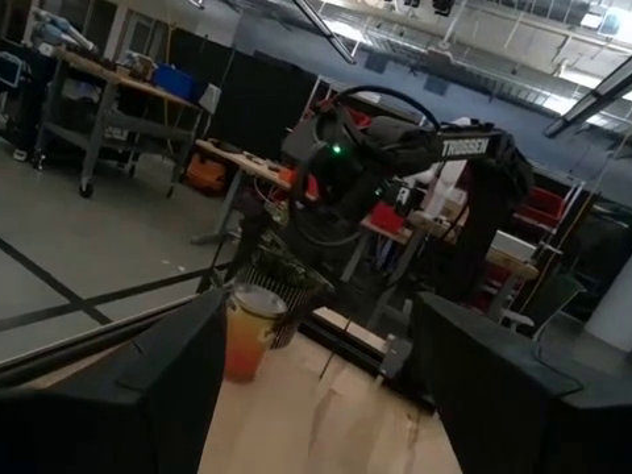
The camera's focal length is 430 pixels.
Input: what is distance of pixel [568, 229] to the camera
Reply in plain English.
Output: The range from the camera to pixel [568, 229] is 3990 mm.
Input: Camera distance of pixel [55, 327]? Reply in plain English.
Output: Along the camera's viewing axis, pixel [55, 327] is 1730 mm out.
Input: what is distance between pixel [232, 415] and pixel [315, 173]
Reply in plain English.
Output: Pixel [232, 415] and pixel [315, 173] are 265 mm apart.
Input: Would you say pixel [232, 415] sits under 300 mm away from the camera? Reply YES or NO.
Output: NO
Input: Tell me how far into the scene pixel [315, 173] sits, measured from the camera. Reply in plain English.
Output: The distance between the lens and pixel [315, 173] is 426 mm.
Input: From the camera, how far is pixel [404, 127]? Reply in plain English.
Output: The distance from the camera to pixel [404, 127] is 470 mm.
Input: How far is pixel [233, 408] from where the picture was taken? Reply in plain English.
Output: The distance between the lens and pixel [233, 408] is 451 mm.
